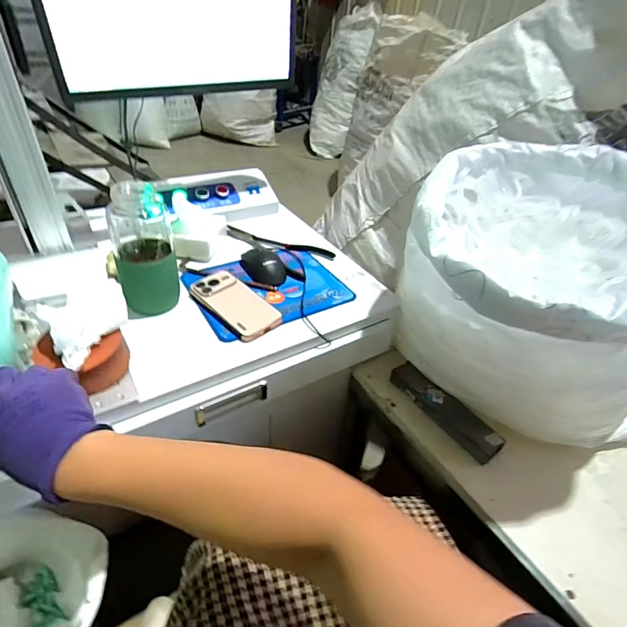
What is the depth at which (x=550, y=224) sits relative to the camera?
570 millimetres

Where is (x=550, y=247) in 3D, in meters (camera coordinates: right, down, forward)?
(0.337, -0.093, 0.566)

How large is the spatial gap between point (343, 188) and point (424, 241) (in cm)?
67.4

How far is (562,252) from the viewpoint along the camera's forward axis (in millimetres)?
552

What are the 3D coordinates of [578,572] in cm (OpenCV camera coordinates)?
(31.9, 31.2, 47.9)

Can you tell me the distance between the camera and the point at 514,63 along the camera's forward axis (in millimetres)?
791

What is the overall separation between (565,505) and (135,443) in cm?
58.0

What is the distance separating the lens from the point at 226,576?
0.42 m

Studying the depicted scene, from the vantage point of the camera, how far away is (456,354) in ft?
1.88

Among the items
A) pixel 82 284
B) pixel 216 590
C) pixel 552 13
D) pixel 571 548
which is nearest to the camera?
pixel 216 590

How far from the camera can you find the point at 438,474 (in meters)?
0.60

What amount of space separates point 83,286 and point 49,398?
0.37m

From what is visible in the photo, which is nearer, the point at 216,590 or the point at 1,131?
the point at 216,590

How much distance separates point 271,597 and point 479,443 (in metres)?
0.36

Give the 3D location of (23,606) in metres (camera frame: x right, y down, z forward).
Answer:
(-0.523, 0.528, 0.717)

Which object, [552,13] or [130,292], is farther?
[552,13]

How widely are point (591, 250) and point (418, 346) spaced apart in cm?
27.5

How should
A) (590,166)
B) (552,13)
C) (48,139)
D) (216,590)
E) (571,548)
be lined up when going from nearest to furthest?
(216,590) < (571,548) < (590,166) < (552,13) < (48,139)

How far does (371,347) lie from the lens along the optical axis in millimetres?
685

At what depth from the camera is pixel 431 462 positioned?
1.979 feet

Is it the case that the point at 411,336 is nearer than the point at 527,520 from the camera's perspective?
No

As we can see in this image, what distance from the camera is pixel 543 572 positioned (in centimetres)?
48.7

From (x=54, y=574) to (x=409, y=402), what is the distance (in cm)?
76.0
